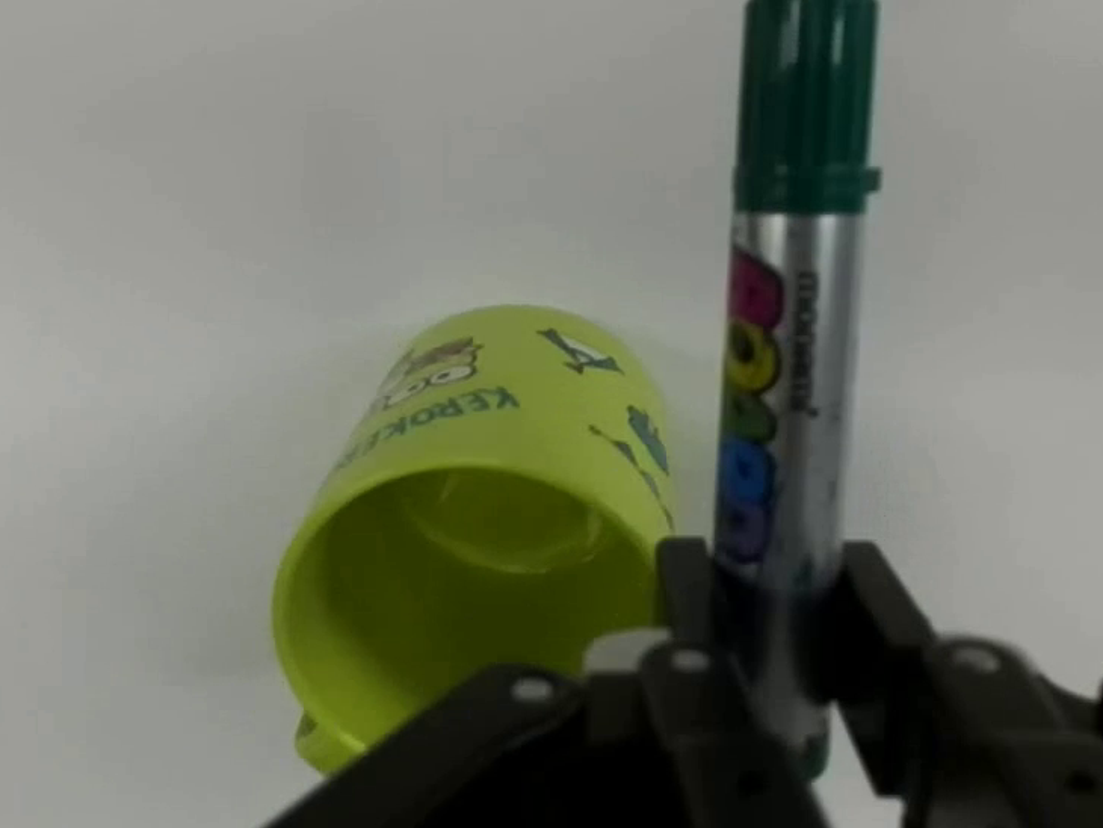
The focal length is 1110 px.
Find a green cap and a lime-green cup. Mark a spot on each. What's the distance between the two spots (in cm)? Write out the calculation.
Green cap: pixel (807, 176), depth ≈ 13.7 cm
Lime-green cup: pixel (472, 553), depth ≈ 32.3 cm
Offset across the image ≈ 8.2 cm
Depth offset = 32.3 - 13.7 = 18.6 cm
Distance = √(offset across the image² + depth offset²) = √(8.2² + 18.6²) = 20.3 cm
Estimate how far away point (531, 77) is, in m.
0.27
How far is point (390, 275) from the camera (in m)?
0.29
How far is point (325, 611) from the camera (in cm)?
25.1
